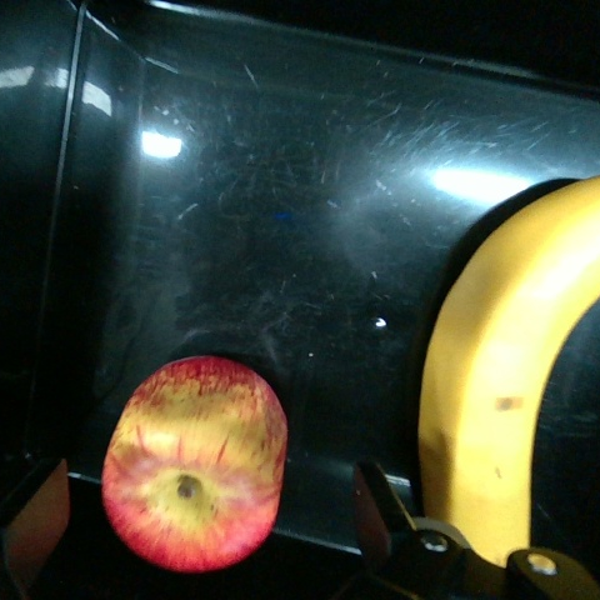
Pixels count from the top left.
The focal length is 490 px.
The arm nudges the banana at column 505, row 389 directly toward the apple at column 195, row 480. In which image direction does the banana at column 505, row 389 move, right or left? left
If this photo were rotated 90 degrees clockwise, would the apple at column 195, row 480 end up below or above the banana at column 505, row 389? above
